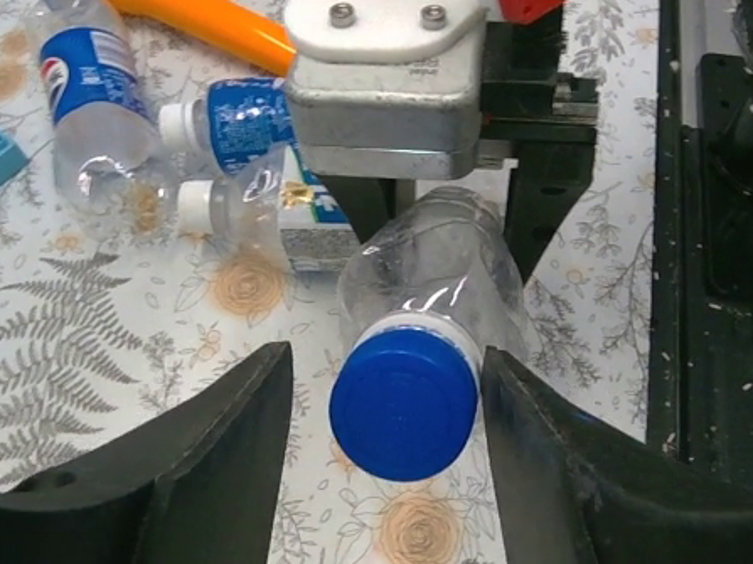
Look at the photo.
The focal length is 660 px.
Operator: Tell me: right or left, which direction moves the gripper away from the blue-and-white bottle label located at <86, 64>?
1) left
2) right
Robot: 2
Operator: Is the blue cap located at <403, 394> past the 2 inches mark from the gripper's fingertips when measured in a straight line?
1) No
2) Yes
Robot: 1
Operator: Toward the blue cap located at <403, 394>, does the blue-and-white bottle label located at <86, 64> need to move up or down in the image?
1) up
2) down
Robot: 2
